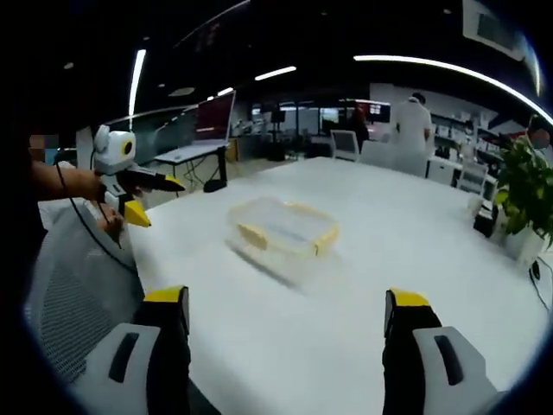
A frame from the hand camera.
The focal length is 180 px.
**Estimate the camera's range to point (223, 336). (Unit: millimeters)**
173 mm, roughly.

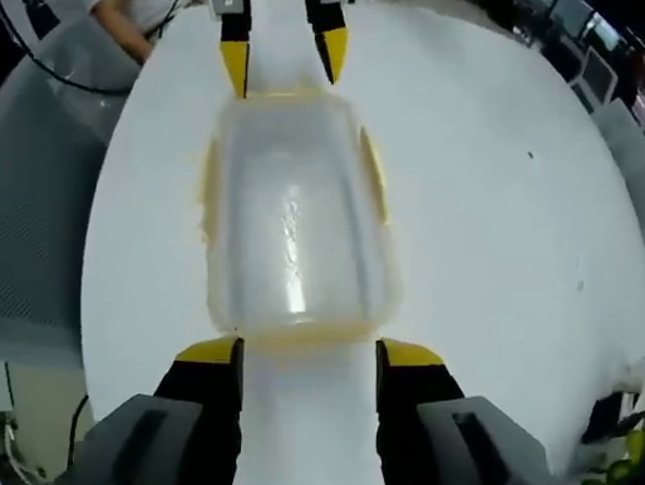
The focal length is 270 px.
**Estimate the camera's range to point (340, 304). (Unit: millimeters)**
208 mm, roughly.

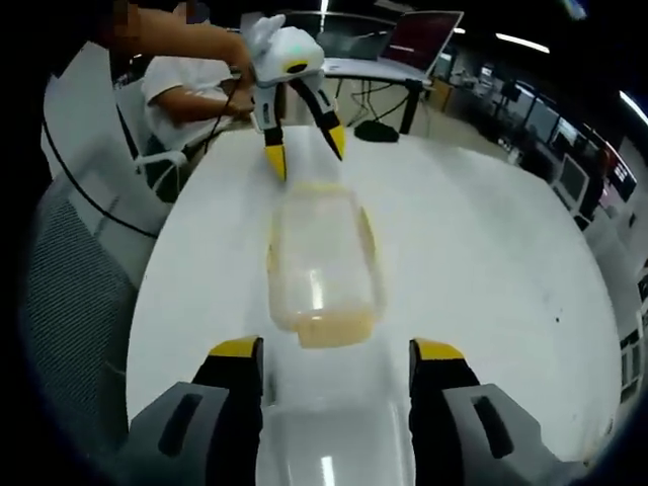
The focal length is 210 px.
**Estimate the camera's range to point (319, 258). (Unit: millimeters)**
220 mm, roughly.

